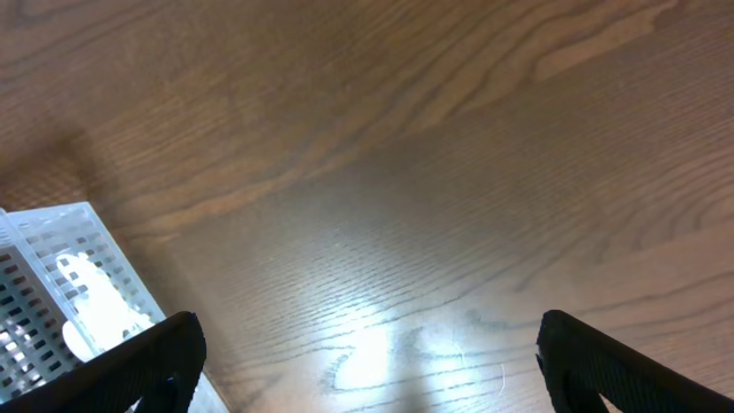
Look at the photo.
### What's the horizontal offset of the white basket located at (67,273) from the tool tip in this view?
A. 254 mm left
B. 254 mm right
A.

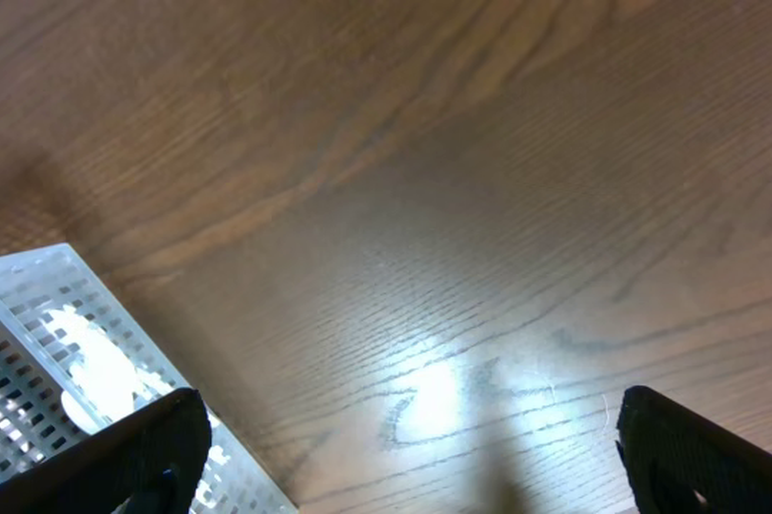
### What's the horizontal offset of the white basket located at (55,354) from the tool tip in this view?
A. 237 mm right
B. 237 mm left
B.

